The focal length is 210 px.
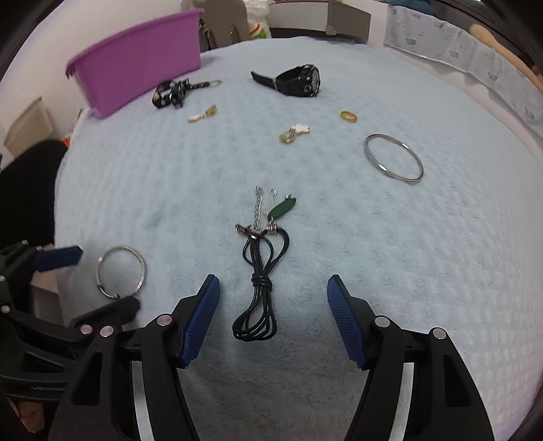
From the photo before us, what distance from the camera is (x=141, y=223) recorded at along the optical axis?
0.469ft

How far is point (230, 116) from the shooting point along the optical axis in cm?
22.0

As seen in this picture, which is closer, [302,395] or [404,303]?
[302,395]

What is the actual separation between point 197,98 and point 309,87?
17.2cm

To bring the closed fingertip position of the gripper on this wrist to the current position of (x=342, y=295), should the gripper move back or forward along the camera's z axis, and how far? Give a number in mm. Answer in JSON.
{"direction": "back", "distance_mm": 36}

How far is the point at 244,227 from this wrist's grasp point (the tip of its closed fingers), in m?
0.04

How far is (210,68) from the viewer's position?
38.2cm

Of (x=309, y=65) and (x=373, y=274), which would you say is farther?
(x=309, y=65)

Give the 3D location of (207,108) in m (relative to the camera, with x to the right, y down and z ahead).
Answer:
(-0.089, -0.170, 0.240)

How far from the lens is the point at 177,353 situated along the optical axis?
60mm

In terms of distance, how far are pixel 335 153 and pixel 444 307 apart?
0.525 feet

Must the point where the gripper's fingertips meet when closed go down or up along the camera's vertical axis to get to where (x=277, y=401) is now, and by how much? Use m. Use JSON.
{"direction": "down", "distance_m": 0.052}

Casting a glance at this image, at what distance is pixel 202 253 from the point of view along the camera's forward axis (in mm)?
130

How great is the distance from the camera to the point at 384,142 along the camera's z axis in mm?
193

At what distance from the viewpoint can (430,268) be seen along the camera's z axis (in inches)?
4.65

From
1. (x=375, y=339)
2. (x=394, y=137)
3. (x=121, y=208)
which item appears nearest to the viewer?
(x=375, y=339)

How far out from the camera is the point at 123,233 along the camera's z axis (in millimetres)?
139

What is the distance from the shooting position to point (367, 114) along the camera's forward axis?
0.23 meters

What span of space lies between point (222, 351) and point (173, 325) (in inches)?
1.61

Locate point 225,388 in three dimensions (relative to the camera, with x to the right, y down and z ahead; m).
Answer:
(-0.025, 0.084, 0.086)

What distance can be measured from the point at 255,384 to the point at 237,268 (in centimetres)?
6.9

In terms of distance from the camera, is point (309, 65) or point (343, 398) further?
point (309, 65)

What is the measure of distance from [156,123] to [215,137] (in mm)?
119

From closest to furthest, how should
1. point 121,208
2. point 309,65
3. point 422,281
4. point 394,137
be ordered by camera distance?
point 422,281 < point 121,208 < point 394,137 < point 309,65

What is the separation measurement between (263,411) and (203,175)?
0.17 meters

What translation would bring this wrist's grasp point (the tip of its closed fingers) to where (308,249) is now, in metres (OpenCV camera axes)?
(0.021, -0.026, 0.001)

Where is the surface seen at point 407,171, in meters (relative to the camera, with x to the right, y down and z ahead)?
(0.134, -0.061, 0.170)
